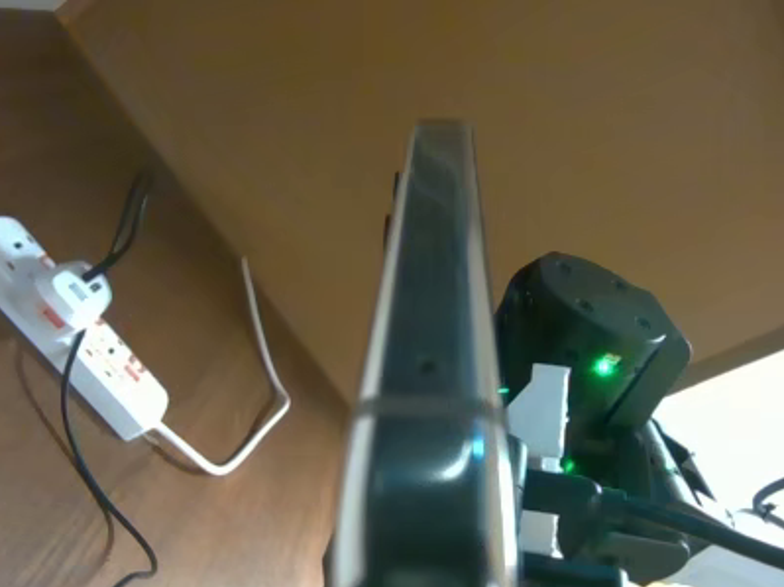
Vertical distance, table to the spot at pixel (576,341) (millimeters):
387
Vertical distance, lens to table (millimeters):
396
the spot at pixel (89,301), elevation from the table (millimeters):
57
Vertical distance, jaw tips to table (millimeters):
359
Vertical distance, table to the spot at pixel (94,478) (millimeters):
0
